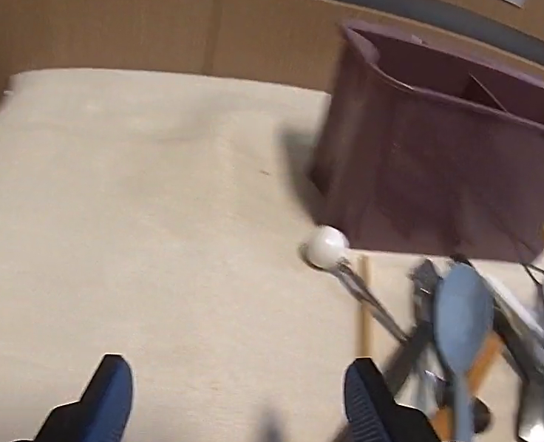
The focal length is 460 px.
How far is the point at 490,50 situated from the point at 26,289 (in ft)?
1.483

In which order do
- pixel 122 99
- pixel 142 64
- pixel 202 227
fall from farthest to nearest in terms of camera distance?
pixel 142 64, pixel 122 99, pixel 202 227

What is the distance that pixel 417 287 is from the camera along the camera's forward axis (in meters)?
0.244

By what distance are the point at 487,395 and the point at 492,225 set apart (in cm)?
10.4

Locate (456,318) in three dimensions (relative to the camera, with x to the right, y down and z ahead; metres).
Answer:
(0.096, 0.049, 0.218)

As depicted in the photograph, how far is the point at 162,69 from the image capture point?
379mm

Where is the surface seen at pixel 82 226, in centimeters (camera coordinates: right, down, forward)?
(-10.0, 0.2, 22.5)

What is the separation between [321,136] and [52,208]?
0.545 ft

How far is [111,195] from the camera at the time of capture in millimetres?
247

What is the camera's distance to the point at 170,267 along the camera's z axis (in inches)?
8.58

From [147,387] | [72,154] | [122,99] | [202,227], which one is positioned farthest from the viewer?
[122,99]

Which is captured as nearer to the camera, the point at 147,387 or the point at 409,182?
the point at 147,387

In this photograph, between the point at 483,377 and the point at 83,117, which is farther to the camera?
the point at 83,117

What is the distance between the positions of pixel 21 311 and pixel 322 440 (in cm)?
14.2

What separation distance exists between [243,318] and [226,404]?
0.045 metres

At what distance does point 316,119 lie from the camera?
1.202ft

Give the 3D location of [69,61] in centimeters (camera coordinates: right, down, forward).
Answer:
(-17.7, -14.4, 35.8)

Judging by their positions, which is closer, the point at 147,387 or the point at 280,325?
the point at 147,387

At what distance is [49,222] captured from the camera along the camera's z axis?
0.222m

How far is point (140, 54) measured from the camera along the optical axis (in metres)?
0.367

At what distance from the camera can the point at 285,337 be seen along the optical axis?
202mm

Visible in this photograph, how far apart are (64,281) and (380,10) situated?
346 mm

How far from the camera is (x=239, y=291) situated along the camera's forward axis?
21.7 cm
